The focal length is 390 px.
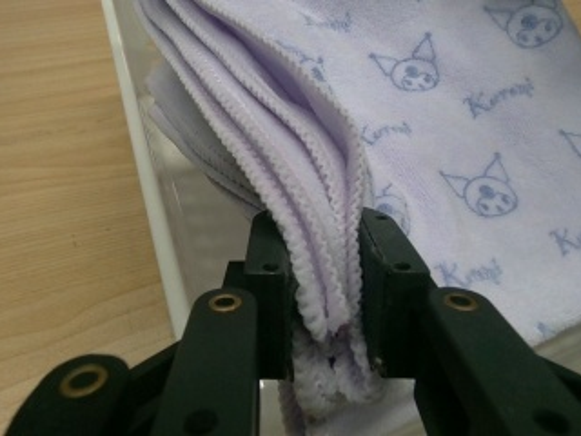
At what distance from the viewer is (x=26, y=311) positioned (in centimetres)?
18.7

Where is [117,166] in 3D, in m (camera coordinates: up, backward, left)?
(0.033, -0.244, 0.109)

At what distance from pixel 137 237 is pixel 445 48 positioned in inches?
7.01

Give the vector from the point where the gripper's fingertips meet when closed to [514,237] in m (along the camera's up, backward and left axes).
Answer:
(0.000, -0.025, -0.070)

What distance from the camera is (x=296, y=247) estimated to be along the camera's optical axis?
8.7cm

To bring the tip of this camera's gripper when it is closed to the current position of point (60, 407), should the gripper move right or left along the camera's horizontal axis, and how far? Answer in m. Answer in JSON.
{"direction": "left", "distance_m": 0.038}

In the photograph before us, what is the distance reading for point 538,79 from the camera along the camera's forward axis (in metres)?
0.164

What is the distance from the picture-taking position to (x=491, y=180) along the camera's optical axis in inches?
5.74

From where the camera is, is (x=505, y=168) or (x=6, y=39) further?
(x=6, y=39)

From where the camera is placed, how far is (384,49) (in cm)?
15.7

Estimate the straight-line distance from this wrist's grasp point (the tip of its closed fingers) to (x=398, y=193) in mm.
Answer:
34

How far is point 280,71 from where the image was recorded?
4.20 inches

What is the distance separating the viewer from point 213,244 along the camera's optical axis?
0.707ft

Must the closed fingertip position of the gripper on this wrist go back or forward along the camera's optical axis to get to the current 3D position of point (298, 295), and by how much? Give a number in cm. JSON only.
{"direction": "back", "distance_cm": 2.6}

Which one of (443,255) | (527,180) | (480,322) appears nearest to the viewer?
(480,322)

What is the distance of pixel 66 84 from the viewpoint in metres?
0.284

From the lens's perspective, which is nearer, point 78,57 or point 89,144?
point 89,144

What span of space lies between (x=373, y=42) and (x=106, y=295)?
0.563 ft

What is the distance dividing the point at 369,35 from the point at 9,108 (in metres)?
0.251

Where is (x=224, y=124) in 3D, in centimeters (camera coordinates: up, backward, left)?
(2.2, -9.4, 1.6)

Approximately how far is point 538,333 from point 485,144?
0.070m

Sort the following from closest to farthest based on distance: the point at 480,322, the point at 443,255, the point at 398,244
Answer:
1. the point at 480,322
2. the point at 398,244
3. the point at 443,255

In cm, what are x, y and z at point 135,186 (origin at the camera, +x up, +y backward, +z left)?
(1.9, -23.6, 9.5)

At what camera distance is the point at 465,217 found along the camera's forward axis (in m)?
0.137

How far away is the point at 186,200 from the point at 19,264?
9.3 centimetres

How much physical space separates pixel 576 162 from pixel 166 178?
203mm

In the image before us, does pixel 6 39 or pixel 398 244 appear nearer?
pixel 398 244
